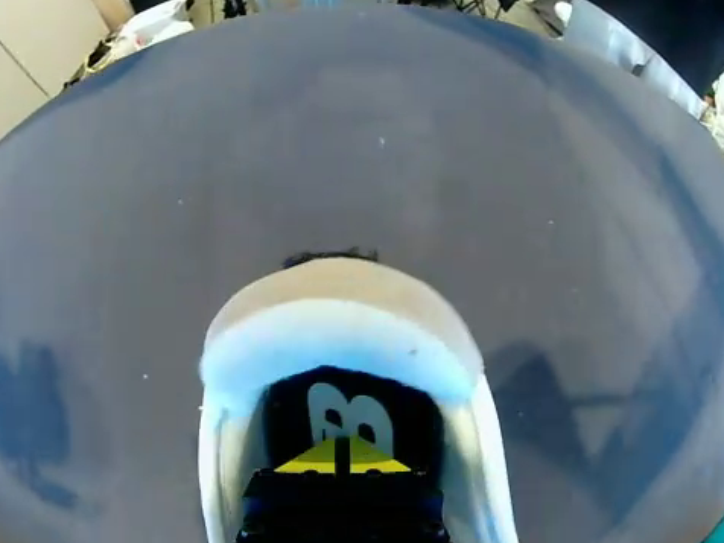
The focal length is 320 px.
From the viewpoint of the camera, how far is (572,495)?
0.434ft

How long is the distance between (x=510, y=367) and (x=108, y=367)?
0.238 meters

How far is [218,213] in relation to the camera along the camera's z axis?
17.8 centimetres

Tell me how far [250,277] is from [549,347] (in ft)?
0.571

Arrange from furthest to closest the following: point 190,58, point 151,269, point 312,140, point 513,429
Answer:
point 190,58 > point 312,140 > point 151,269 > point 513,429

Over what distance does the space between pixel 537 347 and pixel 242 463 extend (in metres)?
0.160

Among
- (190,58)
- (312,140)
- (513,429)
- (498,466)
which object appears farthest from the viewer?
(190,58)

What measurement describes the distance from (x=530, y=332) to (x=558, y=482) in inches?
3.83

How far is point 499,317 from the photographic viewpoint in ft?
0.540

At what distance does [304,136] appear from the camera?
0.196 meters

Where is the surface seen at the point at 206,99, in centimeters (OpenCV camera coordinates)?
(-12.0, -14.2, 20.9)

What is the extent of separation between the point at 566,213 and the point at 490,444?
0.604ft

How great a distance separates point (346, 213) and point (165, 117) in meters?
0.178

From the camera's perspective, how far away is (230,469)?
6.9 centimetres

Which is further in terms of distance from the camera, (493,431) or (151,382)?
(151,382)

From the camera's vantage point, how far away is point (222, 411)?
64mm

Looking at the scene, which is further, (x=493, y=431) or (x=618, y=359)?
(x=618, y=359)

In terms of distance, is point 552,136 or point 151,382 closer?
point 151,382

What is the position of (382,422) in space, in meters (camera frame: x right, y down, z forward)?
(0.008, 0.051, 0.101)

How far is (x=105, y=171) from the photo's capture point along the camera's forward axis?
0.190 metres

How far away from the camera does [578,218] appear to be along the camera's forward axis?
188 millimetres

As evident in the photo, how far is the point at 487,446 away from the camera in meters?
0.066

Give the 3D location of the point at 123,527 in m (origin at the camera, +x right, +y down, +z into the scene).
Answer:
(-0.156, 0.161, 0.114)
